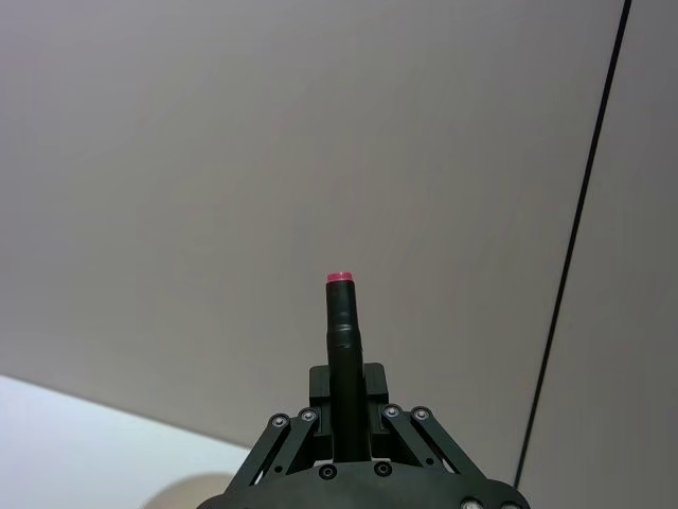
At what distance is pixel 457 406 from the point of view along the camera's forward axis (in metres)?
0.387

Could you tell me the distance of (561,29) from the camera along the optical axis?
27.8 cm

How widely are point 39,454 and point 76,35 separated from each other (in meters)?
0.435

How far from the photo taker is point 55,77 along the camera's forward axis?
41.3 centimetres

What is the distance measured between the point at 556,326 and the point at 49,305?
0.563m

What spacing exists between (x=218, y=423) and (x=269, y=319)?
0.537ft

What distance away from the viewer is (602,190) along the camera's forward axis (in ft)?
0.976

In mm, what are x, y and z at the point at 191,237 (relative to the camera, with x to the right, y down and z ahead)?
(-148, -18, 425)

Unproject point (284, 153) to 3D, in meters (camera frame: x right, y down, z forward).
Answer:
(-0.046, -0.090, 0.368)

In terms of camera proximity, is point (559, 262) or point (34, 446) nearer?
point (559, 262)

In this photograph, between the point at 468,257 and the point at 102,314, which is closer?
the point at 468,257

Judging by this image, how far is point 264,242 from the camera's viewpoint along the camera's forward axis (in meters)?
0.400

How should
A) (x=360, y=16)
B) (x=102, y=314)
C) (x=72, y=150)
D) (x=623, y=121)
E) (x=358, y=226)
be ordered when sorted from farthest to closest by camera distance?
(x=102, y=314)
(x=72, y=150)
(x=358, y=226)
(x=360, y=16)
(x=623, y=121)

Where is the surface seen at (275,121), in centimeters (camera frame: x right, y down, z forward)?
(-5.2, -11.6, 36.2)

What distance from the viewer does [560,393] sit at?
352 mm

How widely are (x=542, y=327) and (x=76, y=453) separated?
49.2cm

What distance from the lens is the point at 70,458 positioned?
1.458ft

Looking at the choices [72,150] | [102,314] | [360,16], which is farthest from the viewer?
[102,314]

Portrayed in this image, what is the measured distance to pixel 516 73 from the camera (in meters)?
0.295

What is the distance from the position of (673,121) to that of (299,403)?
398mm

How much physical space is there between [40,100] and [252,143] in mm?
242

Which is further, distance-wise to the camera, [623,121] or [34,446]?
[34,446]

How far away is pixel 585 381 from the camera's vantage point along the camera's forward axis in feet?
1.122
